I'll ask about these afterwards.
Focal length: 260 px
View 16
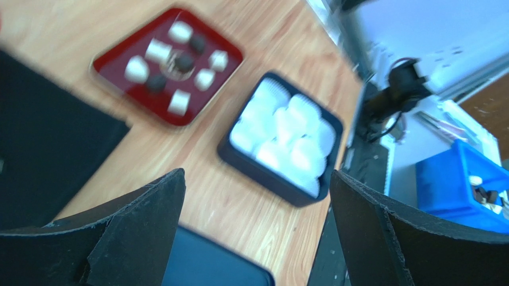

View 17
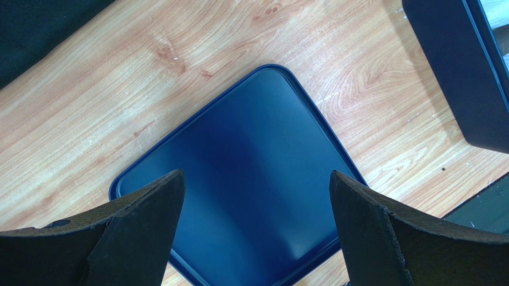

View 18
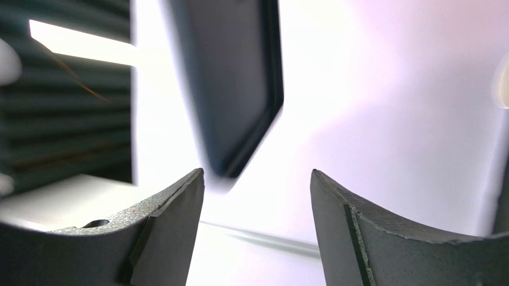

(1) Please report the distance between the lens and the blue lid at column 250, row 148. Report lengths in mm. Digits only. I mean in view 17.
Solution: 229
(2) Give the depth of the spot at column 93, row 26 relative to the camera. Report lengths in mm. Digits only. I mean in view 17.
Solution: 192
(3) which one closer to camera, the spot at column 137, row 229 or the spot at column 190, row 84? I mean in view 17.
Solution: spot at column 137, row 229
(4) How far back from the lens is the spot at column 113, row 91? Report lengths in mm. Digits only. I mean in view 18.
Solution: 2324
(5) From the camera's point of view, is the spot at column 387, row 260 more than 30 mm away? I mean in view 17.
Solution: Yes
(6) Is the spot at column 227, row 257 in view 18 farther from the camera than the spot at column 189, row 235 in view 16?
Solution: Yes
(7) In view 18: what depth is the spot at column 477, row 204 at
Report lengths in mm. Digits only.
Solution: 567
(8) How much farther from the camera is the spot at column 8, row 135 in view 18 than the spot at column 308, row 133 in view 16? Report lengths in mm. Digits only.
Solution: 1159
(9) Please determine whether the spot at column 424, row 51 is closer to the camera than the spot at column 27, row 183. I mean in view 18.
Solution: Yes
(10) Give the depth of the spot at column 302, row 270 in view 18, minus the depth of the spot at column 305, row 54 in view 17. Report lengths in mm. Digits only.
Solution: 506
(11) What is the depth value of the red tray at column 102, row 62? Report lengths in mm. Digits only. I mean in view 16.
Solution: 377
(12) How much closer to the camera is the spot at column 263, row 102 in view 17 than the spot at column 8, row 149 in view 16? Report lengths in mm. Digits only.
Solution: 68
